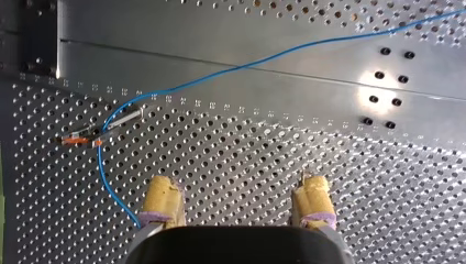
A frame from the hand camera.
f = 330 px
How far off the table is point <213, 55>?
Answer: Its height is 0.0 cm.
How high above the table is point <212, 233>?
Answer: It's 36.1 cm up.
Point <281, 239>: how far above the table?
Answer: It's 36.2 cm up.
